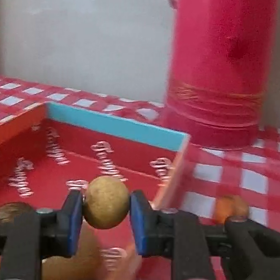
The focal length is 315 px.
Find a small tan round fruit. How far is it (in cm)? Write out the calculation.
Position in the image: (106, 202)
Endpoints: (105, 175), (107, 229)
Size in the image = sqrt((107 - 105)^2 + (229 - 175)^2) = 54 px
Physical size ≈ 2.3 cm
Depth = focal length * physical size / size in the image = 315 * 2.3 / 54 = 13.4 cm
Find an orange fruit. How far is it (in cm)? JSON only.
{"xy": [231, 208], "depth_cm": 24.5}
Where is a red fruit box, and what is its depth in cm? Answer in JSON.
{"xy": [111, 126], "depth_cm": 32.9}
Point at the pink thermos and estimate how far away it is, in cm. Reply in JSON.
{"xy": [225, 23], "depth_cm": 33.2}
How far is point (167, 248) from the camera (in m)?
0.090
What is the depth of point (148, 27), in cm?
52.6
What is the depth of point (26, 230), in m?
0.082
